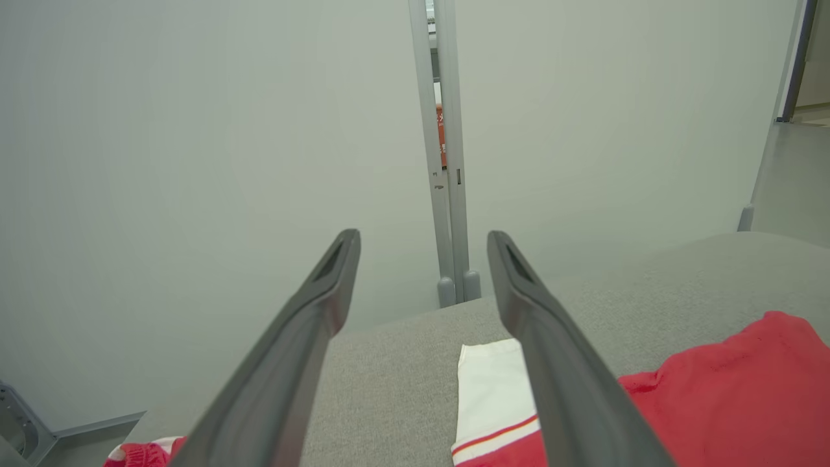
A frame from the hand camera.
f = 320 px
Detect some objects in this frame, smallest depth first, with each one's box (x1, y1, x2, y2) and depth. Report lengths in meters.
1. white partition panel: [0, 0, 439, 431], 0.557 m
2. white partition panel: [447, 0, 798, 294], 0.734 m

